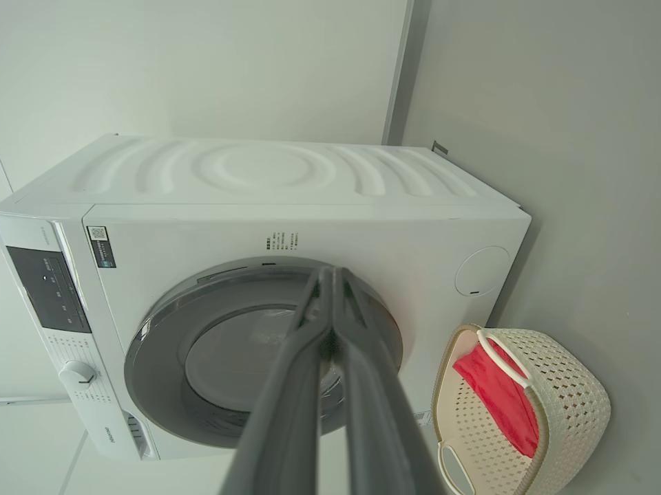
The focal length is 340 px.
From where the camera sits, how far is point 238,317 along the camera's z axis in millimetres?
491

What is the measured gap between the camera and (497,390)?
19.69 inches

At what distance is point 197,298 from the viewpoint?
1.476 ft

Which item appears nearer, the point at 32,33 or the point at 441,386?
the point at 441,386

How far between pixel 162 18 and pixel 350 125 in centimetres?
54.5

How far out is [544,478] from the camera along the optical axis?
1.256ft

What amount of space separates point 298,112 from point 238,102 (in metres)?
0.170

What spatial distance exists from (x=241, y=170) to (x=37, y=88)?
0.676 metres

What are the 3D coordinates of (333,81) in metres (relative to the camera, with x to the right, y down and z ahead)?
(0.006, -0.465, 0.983)

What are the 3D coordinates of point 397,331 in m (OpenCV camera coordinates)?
(0.113, 0.144, 0.568)

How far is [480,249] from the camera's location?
1.796 feet

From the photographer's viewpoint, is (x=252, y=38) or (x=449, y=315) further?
(x=252, y=38)

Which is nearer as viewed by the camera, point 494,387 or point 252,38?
point 494,387

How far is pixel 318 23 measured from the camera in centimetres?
90.8

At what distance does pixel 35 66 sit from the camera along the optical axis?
80.2 cm

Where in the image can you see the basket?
(569, 406)

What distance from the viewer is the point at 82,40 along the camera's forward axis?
802 millimetres

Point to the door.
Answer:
[252, 358]

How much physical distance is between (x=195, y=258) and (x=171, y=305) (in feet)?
0.247
